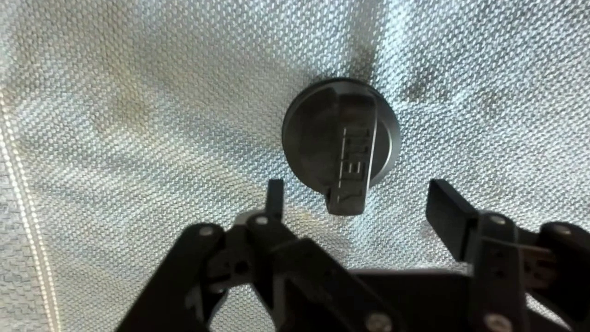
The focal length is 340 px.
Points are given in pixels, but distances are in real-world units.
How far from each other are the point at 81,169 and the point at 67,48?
9.1 centimetres

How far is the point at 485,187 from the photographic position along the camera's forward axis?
281mm

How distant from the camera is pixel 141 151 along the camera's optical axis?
262mm

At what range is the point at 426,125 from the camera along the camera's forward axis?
0.852ft

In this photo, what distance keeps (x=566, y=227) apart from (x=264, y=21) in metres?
0.20

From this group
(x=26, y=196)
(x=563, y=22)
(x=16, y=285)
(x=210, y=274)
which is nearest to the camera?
(x=210, y=274)

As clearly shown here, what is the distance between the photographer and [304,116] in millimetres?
210

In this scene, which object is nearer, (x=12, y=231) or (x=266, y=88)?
(x=266, y=88)

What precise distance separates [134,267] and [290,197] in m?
0.15

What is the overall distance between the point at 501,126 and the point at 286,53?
173 millimetres

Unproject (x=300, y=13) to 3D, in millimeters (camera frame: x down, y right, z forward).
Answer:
(-105, 3, 231)

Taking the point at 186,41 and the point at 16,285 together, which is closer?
the point at 186,41

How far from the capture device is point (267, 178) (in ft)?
0.89

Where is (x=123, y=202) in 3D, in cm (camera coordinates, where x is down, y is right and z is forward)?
(2.9, -14.2, 27.7)

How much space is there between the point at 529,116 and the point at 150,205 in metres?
0.31

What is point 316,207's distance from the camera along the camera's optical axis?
0.28 m

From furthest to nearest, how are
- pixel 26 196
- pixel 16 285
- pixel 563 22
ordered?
pixel 16 285
pixel 26 196
pixel 563 22

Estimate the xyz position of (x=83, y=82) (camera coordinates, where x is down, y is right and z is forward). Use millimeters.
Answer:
(-61, -154, 245)

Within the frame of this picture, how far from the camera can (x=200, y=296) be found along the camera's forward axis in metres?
0.10

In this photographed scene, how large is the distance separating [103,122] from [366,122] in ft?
0.64

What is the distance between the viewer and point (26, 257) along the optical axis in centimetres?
29.8

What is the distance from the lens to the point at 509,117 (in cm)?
25.9
